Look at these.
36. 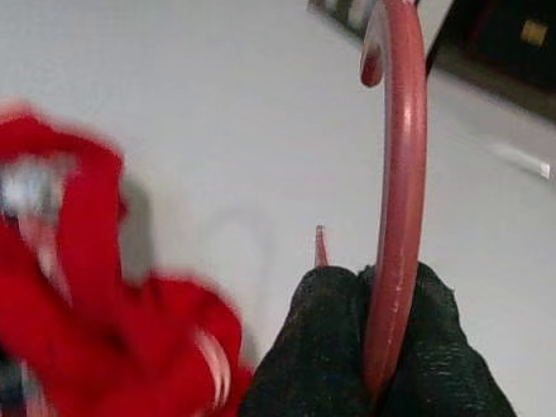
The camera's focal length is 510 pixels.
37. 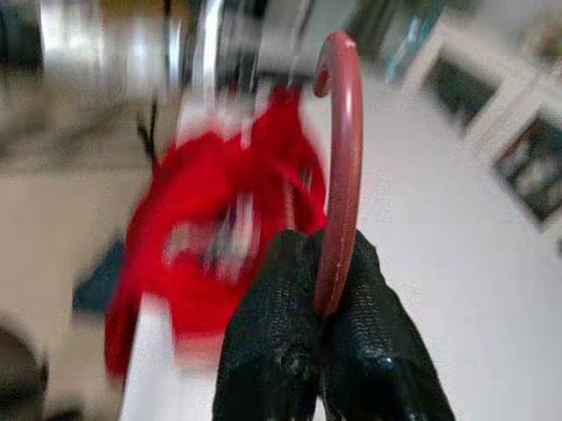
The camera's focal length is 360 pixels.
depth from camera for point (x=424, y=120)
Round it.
35 inches.
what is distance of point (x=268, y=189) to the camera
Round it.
15 inches.
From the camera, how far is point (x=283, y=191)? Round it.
14 inches.
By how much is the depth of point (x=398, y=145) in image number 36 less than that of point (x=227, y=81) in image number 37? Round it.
9 inches.
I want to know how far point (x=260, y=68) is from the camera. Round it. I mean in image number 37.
11 inches.
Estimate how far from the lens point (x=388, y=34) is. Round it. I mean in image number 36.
3 inches.
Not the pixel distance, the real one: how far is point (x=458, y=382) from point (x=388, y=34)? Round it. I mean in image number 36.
2 inches.
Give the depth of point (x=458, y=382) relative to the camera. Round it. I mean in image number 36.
2 inches.
